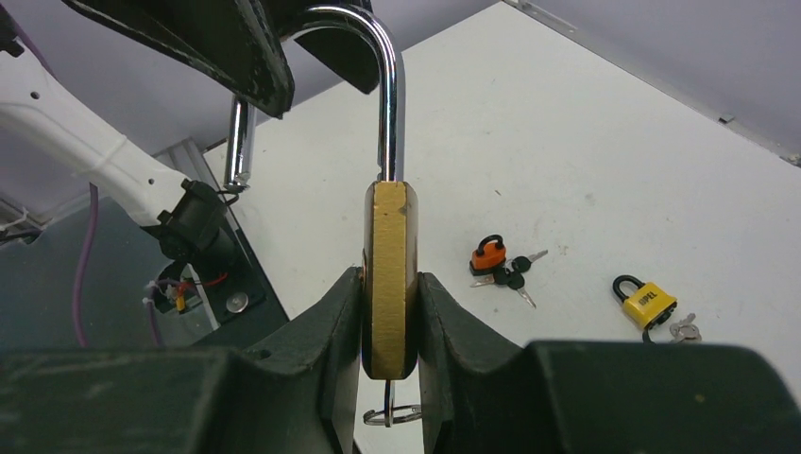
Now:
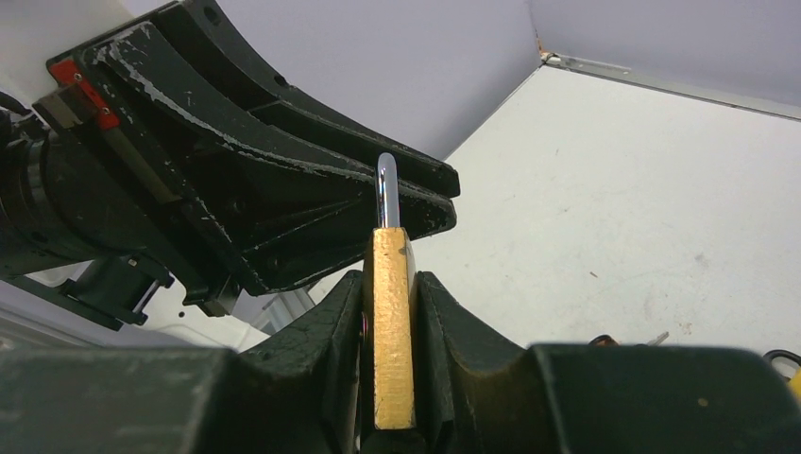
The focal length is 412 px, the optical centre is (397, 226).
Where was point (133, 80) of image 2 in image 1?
out of view
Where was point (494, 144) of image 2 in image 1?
[436, 58]
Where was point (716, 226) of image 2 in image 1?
[609, 174]
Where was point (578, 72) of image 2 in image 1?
[531, 17]
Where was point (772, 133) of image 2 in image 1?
[670, 113]
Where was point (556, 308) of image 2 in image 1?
[457, 214]
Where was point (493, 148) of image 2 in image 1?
[435, 62]
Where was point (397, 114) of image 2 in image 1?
out of view
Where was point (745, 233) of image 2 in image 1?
[629, 184]
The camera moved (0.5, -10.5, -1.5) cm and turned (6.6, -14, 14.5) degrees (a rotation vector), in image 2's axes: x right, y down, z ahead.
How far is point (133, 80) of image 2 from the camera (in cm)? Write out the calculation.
In image 1: out of view, so can't triangulate
Depth ≈ 10.2 cm
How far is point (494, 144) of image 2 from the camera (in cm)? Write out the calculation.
In image 1: (436, 58)
Lens distortion: small
Without the rotation = (436, 58) rotated by (-6.6, 14, -14.5) degrees = (499, 88)
Disparity in y = 88 - 144 = -56 px
Pixels from centre = 88 - 226 = -138 px
Depth = (focal length * move down - pixels from centre * move ahead) / disparity = (412 * (-10.5) - (-138) * (-1.5)) / (-56) = (-4326 - 207) / (-56) = -4533 / (-56) = 80.9 cm
